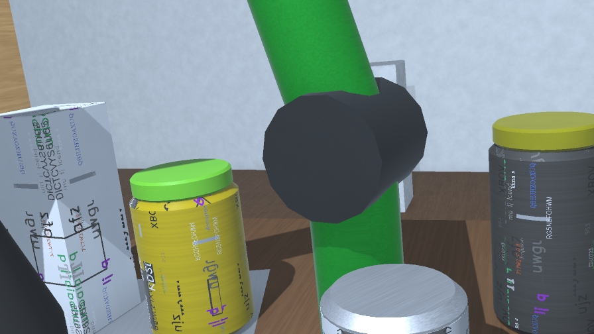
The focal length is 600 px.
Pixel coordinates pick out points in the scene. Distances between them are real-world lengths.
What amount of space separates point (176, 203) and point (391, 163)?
0.23 meters

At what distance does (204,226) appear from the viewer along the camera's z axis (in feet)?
1.43

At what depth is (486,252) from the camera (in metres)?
0.58

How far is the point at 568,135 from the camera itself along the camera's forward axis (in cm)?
37.9

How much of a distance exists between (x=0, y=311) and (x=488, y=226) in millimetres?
549

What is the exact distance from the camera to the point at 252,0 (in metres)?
0.26

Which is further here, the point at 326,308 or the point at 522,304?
the point at 522,304

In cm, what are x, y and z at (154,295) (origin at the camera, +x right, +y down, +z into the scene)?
(-10.8, 9.7, 45.4)

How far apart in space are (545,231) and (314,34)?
9.26 inches

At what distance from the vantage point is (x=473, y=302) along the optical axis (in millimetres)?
482

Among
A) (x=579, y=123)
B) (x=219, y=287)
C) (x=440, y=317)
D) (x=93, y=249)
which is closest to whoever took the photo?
(x=440, y=317)

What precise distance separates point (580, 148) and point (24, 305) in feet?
1.10

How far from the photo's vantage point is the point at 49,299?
0.21 metres

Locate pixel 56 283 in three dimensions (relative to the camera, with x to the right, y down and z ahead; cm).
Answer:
(-19.6, 9.4, 48.5)

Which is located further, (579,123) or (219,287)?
(219,287)

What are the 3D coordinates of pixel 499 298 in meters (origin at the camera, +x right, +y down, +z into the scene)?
(0.148, 0.096, 0.436)

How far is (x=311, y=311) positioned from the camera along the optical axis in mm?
496

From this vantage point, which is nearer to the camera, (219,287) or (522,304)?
(522,304)

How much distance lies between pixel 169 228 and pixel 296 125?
0.21 metres

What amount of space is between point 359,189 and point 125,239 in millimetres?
339

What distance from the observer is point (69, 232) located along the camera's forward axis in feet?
1.55

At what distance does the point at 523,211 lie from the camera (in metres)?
0.40

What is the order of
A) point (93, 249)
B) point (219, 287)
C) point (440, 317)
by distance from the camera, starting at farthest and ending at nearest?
point (93, 249) > point (219, 287) > point (440, 317)
